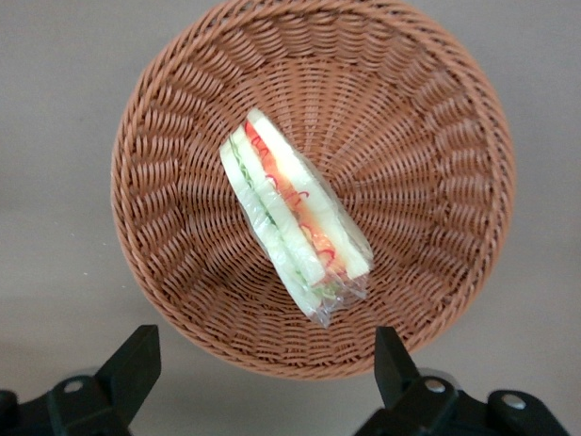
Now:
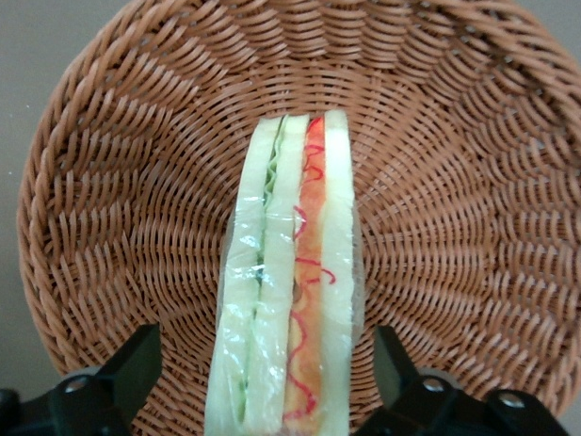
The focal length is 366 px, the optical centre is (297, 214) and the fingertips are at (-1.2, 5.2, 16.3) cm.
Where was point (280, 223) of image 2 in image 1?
[264, 189]
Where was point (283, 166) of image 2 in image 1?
[247, 161]
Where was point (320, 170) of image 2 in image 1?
[265, 148]
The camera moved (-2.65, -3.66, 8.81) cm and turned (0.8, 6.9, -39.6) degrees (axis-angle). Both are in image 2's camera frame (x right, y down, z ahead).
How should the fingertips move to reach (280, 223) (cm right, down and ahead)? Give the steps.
In image 1: (264, 189)
Lens distortion: small
With the camera's turn undone = (264, 189) rotated by (-0.8, -6.9, 39.6) degrees = (245, 163)
Parallax in y = 163 - 223 = -60 px
Pixels from centre = 163 - 214 = -51 px
Depth = (focal length × move down - pixels from centre × move ahead) / parallax = (366 × (-3.66) - (-51) × 8.81) / (-60) = (-1339.56 - (-449.31)) / (-60) = -890.25 / (-60) = 14.8 cm
Right of the camera = (x - centre x) × depth / focal length = (280 - 297) × 14.8 / 366 = -0.7 cm
Down from the camera = (y - centre y) × depth / focal length = (223 - 214) × 14.8 / 366 = 0.4 cm
From the fingertips = (right, down, depth) - fingertips = (-0.7, 0.4, 14.8) - (-1.2, 5.2, 16.3) = (0.5, -4.8, -1.5) cm
Is that point where the fingertips would close? no
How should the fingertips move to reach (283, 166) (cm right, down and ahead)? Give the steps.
In image 1: (247, 161)
Lens distortion: small
With the camera's turn undone = (247, 161) rotated by (-0.8, -6.9, 39.6) degrees = (250, 130)
Parallax in y = 130 - 166 = -36 px
Pixels from centre = 130 - 214 = -84 px
Depth = (focal length × move down - pixels from centre × move ahead) / parallax = (366 × (-3.66) - (-84) × 8.81) / (-36) = (-1339.56 - (-740.04)) / (-36) = -599.52 / (-36) = 16.7 cm
Right of the camera = (x - centre x) × depth / focal length = (283 - 297) × 16.7 / 366 = -0.6 cm
Down from the camera = (y - centre y) × depth / focal length = (166 - 214) × 16.7 / 366 = -2.2 cm
From the fingertips = (right, down, depth) - fingertips = (-0.6, -2.2, 16.7) - (-1.2, 5.2, 16.3) = (0.6, -7.4, 0.4) cm
Is that point where the fingertips would close? no
